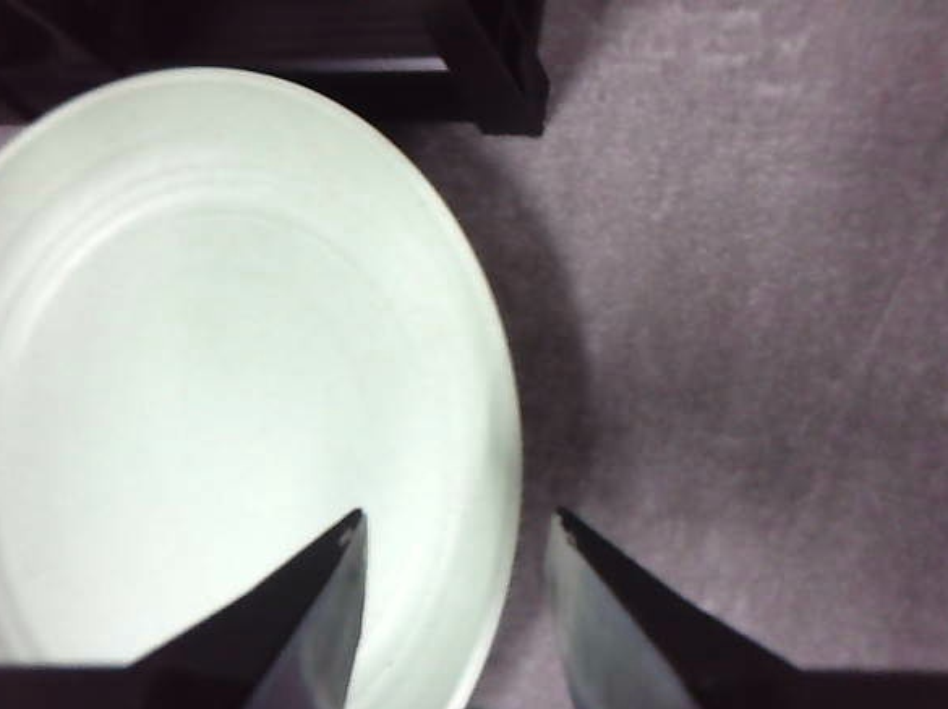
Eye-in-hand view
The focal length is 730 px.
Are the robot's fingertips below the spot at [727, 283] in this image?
Yes.
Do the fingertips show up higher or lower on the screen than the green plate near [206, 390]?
In the photo, the fingertips appear lower than the green plate near [206, 390].
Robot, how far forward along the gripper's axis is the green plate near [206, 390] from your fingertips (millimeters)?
78 millimeters more.
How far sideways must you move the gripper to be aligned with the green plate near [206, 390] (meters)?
About 0.072 meters to the left, I think.
